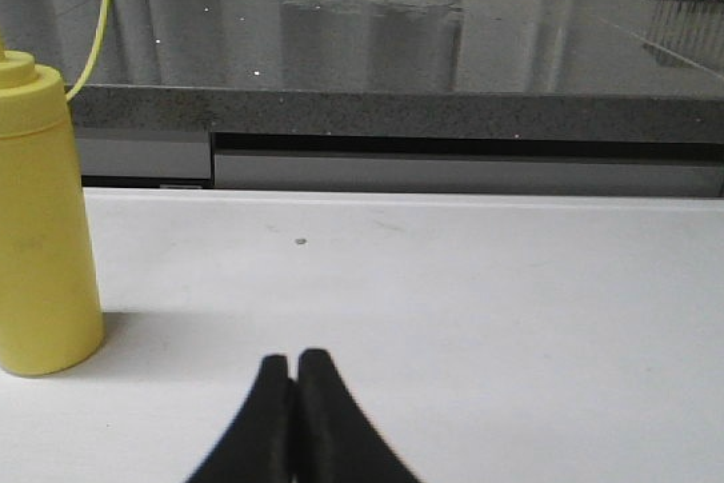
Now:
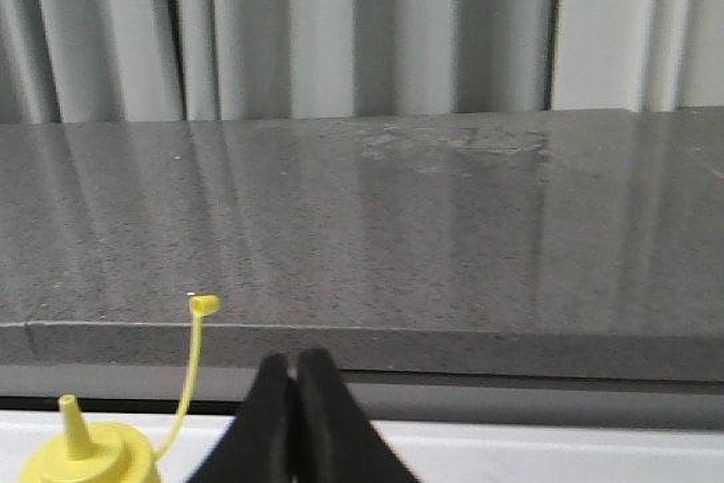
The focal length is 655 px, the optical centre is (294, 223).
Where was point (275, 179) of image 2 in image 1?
[196, 12]
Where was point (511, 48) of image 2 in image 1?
out of view
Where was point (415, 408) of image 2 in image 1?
[318, 182]
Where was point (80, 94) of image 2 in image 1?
out of view
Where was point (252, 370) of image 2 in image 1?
[166, 144]
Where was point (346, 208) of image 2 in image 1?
[264, 30]
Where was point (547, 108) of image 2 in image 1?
out of view
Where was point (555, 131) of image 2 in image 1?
out of view
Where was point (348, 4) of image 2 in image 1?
out of view
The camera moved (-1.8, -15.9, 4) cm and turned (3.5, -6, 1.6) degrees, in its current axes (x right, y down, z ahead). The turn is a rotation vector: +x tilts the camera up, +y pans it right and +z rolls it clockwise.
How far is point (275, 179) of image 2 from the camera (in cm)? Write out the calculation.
Match in image 1: (196, 12)
Lens distortion: small
Corrected for the turn = (196, 12) rotated by (-3.5, 6, -1.6) degrees = (261, 59)
Parallax in y = 59 - 179 = -120 px
Pixels from centre = 59 - 223 = -164 px
Depth = (focal length * move down - pixels from centre * move ahead) / parallax = (655 * (-15.9) - (-164) * 4) / (-120) = (-10414.5 - (-656)) / (-120) = -9758.5 / (-120) = 81.3 cm
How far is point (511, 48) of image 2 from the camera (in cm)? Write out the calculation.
Match in image 1: out of view, so can't triangulate
Estimated depth: about 102.0 cm
